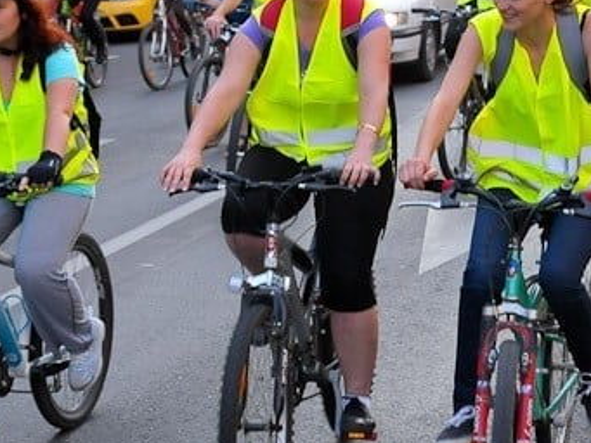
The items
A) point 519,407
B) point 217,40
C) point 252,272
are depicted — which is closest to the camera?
point 519,407

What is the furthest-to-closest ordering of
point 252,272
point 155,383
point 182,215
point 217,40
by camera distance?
1. point 217,40
2. point 182,215
3. point 155,383
4. point 252,272

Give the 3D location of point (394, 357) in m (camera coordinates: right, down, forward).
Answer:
(0.40, 0.55, 7.19)

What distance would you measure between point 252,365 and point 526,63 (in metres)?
1.23

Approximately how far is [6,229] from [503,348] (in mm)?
1857

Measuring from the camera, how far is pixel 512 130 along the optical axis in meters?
5.26

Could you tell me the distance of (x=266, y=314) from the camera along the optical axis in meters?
4.98

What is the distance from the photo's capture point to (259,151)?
558 cm

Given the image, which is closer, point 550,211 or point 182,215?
point 550,211

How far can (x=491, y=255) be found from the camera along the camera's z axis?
16.6 feet

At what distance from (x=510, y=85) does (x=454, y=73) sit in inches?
7.0

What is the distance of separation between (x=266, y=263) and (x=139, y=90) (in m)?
12.3

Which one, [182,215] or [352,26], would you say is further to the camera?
[182,215]

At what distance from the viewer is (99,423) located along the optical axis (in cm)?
638

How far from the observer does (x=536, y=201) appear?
16.6 feet

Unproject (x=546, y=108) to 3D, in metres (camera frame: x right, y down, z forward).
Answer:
(0.74, -0.33, 5.23)

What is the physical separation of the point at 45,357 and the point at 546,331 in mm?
1730

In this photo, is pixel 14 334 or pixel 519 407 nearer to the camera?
pixel 519 407

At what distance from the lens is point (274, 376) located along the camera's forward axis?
200 inches

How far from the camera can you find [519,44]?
523 centimetres

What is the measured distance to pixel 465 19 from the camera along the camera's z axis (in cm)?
1287

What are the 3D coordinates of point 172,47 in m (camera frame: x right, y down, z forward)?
(-1.19, -1.68, 17.13)

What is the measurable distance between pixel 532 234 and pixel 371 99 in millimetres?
4277
